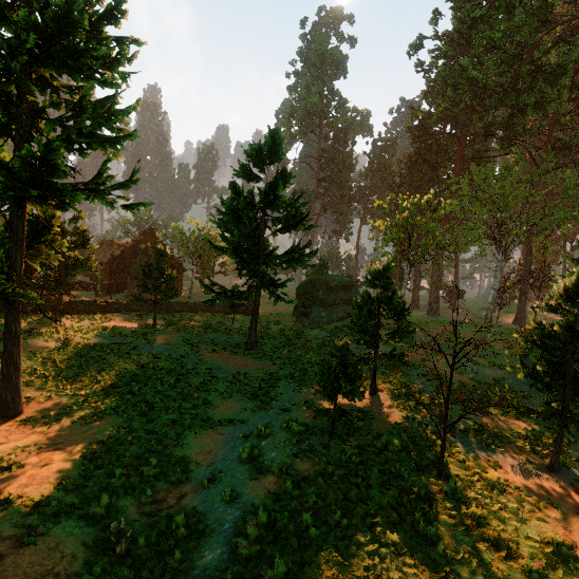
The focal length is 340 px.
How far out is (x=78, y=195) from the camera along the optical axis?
10.4 meters

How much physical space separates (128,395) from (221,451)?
600 centimetres

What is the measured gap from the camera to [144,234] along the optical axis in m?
41.5

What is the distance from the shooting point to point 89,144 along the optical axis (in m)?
12.6

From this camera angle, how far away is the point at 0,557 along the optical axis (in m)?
7.02

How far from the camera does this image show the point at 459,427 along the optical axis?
523 inches

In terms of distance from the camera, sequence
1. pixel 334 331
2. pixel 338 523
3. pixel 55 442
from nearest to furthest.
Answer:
pixel 338 523 < pixel 55 442 < pixel 334 331

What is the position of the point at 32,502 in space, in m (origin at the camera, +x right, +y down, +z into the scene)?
(-6.84, 5.65, 8.63)

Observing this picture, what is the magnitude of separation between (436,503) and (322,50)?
7181cm

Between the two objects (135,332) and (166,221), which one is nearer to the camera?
(135,332)

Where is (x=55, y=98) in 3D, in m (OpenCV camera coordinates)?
(-8.22, -6.68, 11.52)

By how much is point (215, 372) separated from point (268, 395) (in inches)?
159

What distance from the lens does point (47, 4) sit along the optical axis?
9592 mm

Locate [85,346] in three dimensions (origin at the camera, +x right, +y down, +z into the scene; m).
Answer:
(-11.80, 3.26, 18.93)

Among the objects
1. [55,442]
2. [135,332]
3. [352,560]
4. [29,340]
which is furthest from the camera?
[135,332]

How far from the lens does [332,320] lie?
30.8 metres

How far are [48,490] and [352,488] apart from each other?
8.57 meters

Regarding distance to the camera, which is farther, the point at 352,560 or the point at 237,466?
the point at 237,466

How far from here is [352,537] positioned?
7.68 meters

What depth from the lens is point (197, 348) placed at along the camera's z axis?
21.8 meters

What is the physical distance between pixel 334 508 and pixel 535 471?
22.7 ft

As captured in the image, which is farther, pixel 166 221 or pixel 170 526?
pixel 166 221

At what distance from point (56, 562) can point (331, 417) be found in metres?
9.21
